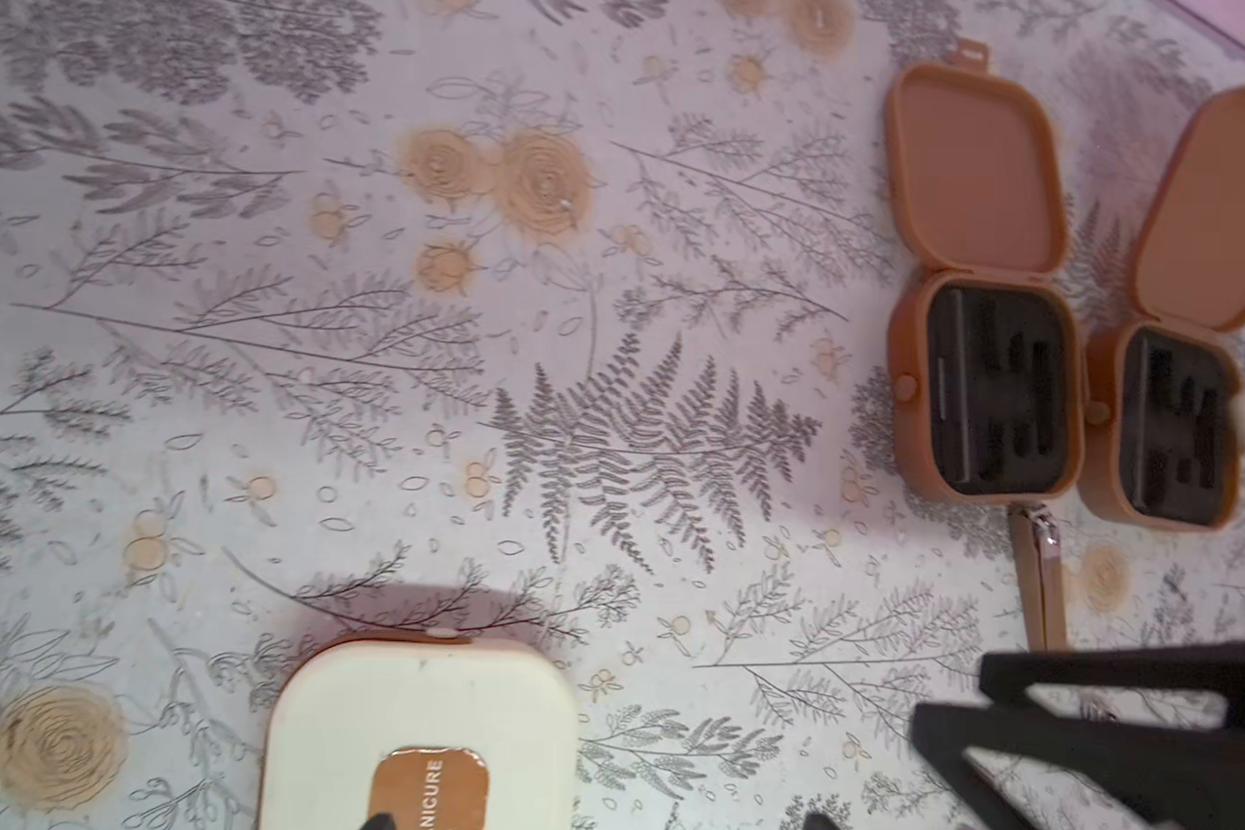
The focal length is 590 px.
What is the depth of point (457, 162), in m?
0.24
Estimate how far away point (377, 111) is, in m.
0.23
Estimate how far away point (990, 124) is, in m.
0.31
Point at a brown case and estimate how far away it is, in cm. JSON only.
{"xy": [972, 153], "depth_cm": 30.7}
